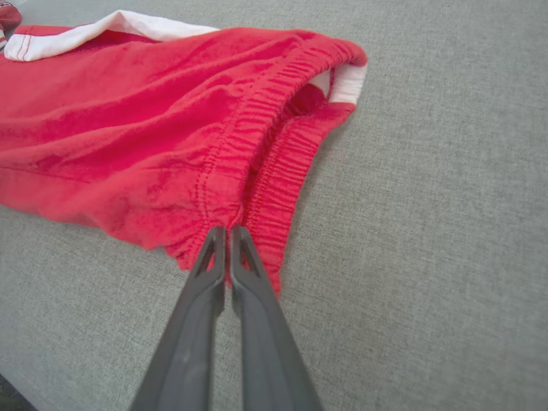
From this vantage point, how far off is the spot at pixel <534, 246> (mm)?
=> 114
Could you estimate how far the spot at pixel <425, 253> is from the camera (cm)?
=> 11.7
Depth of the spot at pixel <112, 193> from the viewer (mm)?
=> 123
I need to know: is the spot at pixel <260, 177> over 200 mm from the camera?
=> no
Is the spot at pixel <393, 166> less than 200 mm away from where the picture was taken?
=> yes
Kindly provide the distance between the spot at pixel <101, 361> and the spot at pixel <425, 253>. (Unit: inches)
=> 5.9
